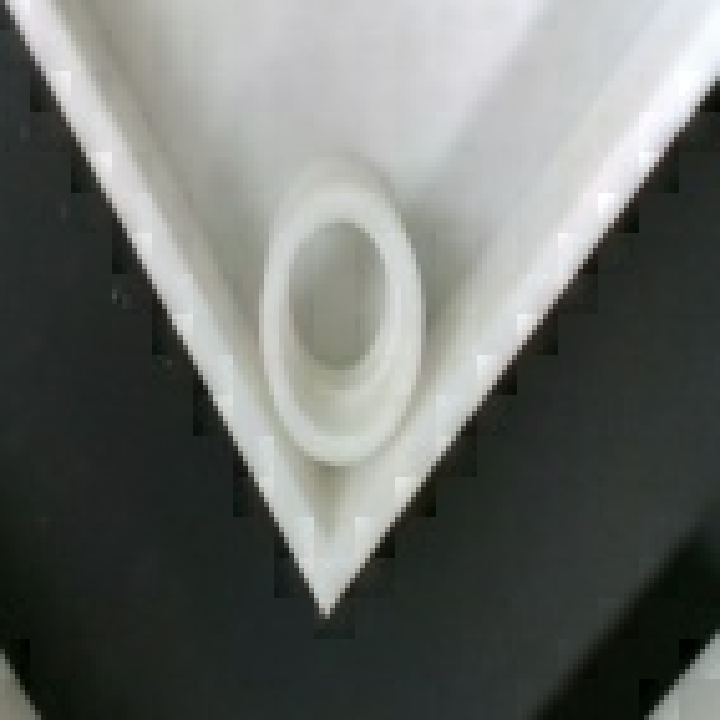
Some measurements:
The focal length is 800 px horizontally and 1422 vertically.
Seen from the camera, the spot at [499, 575] lies at a depth of 20.0 cm.
The 3D distance between the spot at [631, 585] and the panel at [509, 73] comes to 7.9 cm.
The range from the camera to the spot at [311, 403] is 16.6 cm.
The panel at [509, 73] sits 18.1 cm from the camera.
The spot at [311, 403] lies at a distance from the spot at [560, 555] of about 7.2 cm.
Judging by eye, the spot at [621, 43] is 18.2 cm from the camera.
